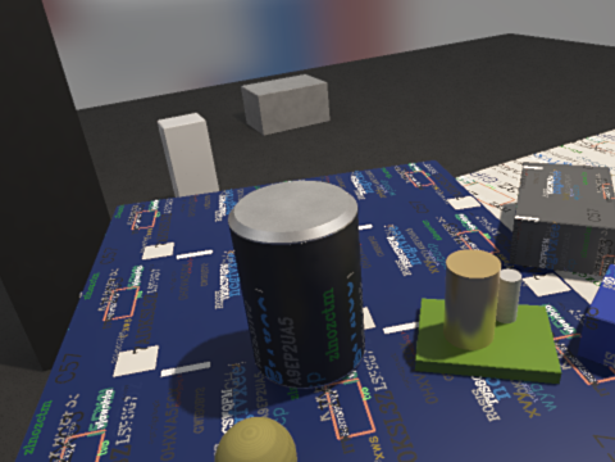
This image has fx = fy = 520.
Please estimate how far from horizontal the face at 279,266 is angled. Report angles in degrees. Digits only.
90
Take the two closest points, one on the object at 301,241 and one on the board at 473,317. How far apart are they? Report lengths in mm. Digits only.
33
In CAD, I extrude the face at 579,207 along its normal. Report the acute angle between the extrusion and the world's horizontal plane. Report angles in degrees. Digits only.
90
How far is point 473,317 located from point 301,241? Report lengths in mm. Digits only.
121
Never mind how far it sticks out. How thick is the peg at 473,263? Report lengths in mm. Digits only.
32
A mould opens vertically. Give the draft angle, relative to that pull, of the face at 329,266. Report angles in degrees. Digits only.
0
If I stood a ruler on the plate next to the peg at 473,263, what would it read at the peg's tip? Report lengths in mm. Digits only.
54
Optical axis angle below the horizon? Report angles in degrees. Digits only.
28
